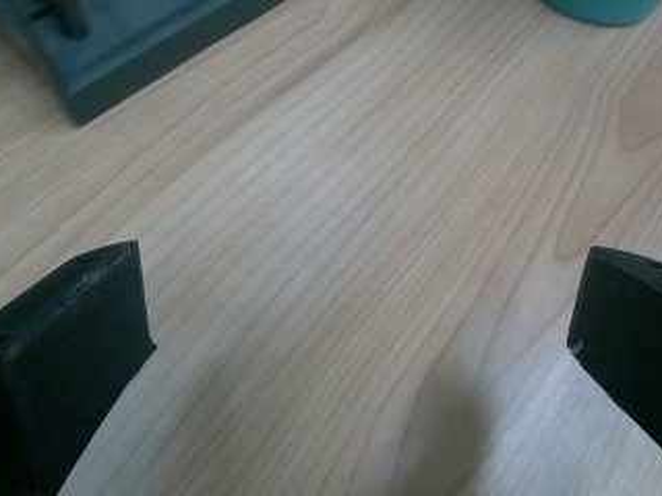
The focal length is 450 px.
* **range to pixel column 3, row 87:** 159 millimeters
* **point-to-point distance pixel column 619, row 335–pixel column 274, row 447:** 78 millimeters
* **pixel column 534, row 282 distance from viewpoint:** 136 millimeters
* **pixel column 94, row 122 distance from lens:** 154 millimeters
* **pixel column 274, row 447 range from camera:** 109 millimeters
